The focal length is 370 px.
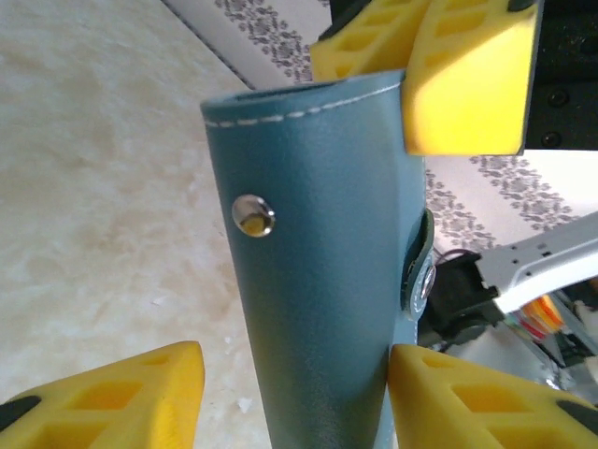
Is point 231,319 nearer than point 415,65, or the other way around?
point 415,65

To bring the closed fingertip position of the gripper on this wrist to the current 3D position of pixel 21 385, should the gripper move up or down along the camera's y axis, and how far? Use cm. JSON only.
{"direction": "down", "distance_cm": 6.4}

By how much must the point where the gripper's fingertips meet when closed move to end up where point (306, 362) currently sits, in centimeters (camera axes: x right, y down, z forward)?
(0.2, -0.6, -1.8)

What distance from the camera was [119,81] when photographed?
0.44 meters

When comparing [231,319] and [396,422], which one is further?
[231,319]

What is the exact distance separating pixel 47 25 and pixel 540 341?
1.11m

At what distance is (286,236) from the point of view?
0.06m

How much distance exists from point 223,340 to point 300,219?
0.30 metres

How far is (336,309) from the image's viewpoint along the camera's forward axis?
0.236 feet

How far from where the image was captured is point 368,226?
0.07 meters

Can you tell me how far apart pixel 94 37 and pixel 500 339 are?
0.86 metres

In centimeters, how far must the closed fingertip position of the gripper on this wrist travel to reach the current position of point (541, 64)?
12.8

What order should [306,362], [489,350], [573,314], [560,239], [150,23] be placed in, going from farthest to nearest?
[573,314]
[489,350]
[150,23]
[560,239]
[306,362]

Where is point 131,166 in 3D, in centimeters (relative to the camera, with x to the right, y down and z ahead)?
(-16.8, -6.3, 38.1)

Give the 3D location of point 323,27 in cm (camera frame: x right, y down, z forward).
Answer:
(5.4, -35.0, 63.9)

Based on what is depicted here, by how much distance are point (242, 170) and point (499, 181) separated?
72.4 cm

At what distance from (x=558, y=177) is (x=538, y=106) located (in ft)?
2.06

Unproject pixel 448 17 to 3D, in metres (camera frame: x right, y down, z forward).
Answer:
(0.039, -0.053, 0.091)

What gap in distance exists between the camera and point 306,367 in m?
0.08

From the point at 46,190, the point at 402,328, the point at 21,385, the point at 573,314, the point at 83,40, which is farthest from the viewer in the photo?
the point at 573,314

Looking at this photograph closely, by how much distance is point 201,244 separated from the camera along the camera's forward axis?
38.3 cm

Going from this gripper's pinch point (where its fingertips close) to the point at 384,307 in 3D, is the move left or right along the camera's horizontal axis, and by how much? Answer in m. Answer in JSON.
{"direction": "right", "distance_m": 0.020}

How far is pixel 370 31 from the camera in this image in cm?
10.2

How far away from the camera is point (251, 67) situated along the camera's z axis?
71.4 cm

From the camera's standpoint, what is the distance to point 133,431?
5.6 cm

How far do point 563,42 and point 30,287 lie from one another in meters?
0.33

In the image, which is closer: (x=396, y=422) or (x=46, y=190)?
(x=396, y=422)
